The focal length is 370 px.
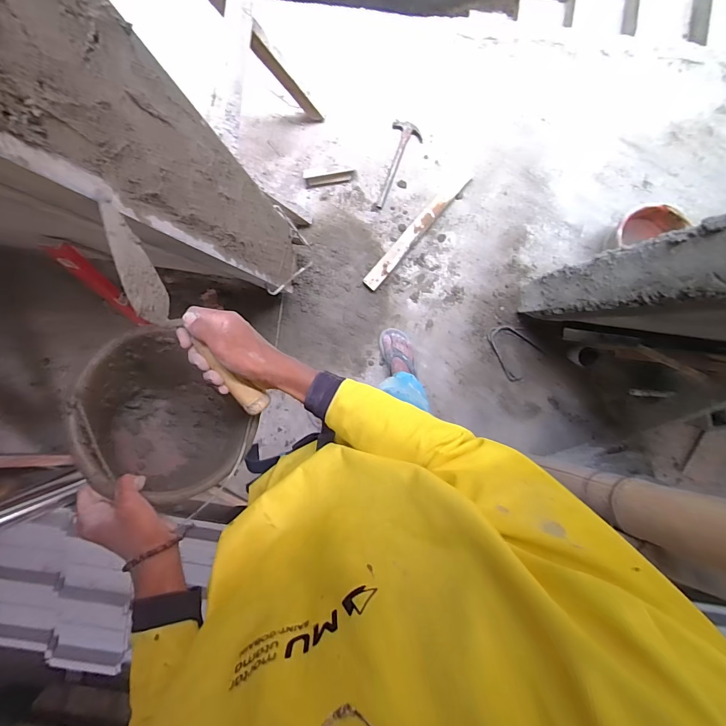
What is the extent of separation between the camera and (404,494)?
35.2 cm

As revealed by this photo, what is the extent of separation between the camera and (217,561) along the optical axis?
17.10 inches

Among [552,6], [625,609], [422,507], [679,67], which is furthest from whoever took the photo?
[552,6]

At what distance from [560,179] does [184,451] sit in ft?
4.621

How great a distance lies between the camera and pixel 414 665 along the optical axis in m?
0.208

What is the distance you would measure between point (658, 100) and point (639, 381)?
0.951 meters

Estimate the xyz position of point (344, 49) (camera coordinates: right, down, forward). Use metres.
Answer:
(-0.067, -1.138, 1.255)

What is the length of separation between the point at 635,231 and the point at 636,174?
18.3 cm

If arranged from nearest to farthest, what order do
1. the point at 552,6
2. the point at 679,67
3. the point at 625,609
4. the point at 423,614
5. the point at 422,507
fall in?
1. the point at 625,609
2. the point at 423,614
3. the point at 422,507
4. the point at 679,67
5. the point at 552,6

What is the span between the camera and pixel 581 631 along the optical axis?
0.180 m

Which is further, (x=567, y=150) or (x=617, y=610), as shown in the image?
(x=567, y=150)

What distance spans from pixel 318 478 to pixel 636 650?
32.2 centimetres

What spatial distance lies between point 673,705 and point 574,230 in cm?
137.9

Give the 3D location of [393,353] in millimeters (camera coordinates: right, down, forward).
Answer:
(105, -43, 1294)

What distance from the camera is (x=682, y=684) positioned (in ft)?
0.516

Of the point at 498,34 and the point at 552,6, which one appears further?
the point at 552,6

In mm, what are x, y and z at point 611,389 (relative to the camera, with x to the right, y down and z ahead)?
(841, 82, 1258)

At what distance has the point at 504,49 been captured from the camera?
120.8cm

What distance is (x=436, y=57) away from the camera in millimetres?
1253

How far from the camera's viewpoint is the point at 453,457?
36.9 cm

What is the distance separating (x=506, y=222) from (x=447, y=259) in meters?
0.242

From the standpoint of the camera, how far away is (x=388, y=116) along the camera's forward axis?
126.1 centimetres
